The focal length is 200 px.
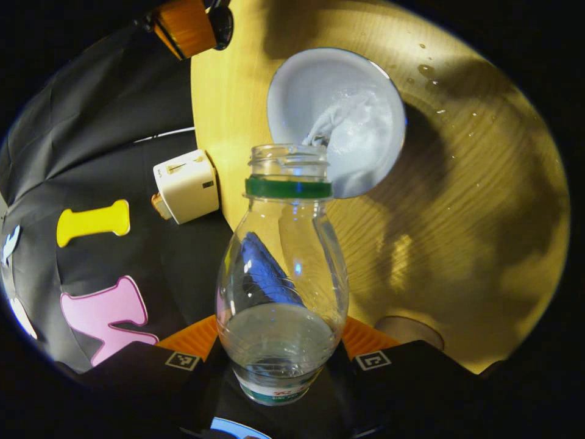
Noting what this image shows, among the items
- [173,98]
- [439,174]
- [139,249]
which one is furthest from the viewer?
[173,98]

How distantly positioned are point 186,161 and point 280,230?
1.531 ft

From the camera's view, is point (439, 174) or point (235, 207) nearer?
point (439, 174)

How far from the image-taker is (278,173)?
0.074 meters

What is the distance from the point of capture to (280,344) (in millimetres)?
67

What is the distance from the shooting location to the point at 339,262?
84 mm

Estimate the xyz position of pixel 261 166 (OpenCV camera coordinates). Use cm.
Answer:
(-1.2, -2.4, 7.5)

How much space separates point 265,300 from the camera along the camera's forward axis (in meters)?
0.071

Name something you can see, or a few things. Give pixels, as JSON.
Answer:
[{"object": "water bottle", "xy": [281, 286]}, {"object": "white teacup", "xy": [337, 119]}]

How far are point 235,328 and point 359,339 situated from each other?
0.216ft

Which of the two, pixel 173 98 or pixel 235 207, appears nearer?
pixel 235 207

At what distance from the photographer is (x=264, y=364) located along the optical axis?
0.212 ft

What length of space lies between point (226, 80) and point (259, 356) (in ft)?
1.207

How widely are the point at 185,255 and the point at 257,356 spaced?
0.471 meters

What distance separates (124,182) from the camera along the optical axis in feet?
1.619

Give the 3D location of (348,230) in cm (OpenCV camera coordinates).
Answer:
(5.6, 1.3, 18.9)

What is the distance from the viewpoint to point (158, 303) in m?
0.332

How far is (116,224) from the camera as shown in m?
0.401
